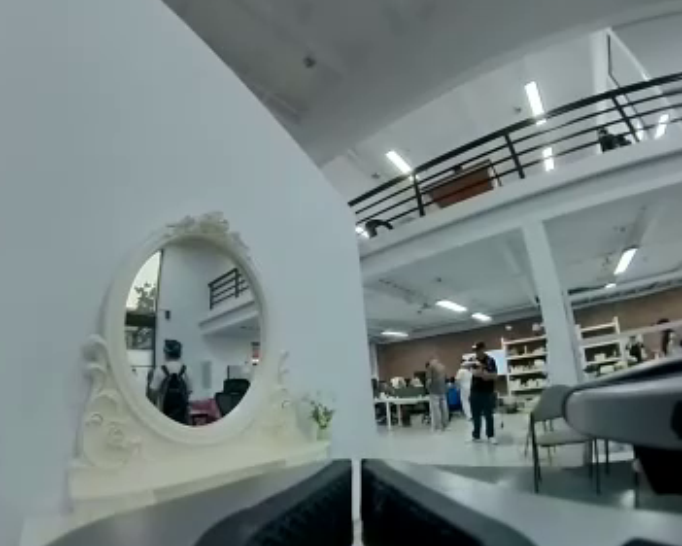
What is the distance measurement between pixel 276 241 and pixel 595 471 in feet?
9.379

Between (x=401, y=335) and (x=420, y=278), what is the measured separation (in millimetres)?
2125

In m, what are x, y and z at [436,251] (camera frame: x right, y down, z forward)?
(1.125, -0.267, 3.369)

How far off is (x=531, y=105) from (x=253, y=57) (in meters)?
4.647

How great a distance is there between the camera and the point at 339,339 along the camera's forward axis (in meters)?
1.314

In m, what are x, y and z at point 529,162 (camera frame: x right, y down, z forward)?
(2.297, -1.426, 3.164)

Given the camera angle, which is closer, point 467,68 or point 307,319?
point 307,319

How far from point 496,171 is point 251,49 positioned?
13.115ft

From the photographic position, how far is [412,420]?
5.950 m

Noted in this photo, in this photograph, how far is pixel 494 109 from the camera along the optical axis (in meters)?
4.450

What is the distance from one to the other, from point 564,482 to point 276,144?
3.056 meters

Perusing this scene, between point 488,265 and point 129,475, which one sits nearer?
point 129,475

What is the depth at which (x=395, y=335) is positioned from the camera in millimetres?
6125

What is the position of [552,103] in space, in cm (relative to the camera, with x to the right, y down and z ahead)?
(360.9, -305.4, 410.3)

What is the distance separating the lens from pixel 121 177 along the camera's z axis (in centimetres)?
76.2

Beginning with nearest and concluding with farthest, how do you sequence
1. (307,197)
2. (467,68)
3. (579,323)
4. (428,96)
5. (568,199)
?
1. (307,197)
2. (568,199)
3. (467,68)
4. (428,96)
5. (579,323)

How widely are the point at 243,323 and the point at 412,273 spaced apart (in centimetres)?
344.7

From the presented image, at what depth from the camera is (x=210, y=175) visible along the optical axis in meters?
1.023

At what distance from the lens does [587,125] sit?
111.21 inches

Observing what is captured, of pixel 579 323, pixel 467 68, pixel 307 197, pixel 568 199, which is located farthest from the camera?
pixel 579 323

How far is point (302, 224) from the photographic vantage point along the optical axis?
1365 mm

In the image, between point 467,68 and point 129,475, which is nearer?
point 129,475

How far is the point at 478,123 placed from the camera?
15.570ft
